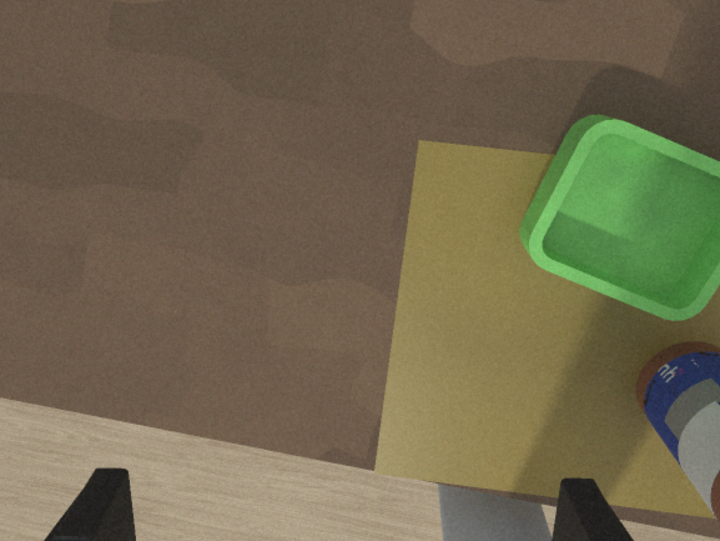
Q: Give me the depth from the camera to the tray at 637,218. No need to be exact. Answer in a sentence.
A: Seen from the camera, the tray at 637,218 lies at a depth of 39 centimeters.
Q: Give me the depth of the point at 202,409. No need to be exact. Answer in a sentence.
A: Seen from the camera, the point at 202,409 lies at a depth of 45 centimeters.
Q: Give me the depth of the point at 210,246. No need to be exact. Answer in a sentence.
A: Seen from the camera, the point at 210,246 lies at a depth of 41 centimeters.
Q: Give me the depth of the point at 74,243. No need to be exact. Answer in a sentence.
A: Seen from the camera, the point at 74,243 lies at a depth of 42 centimeters.
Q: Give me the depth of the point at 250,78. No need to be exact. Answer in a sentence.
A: Seen from the camera, the point at 250,78 lies at a depth of 38 centimeters.
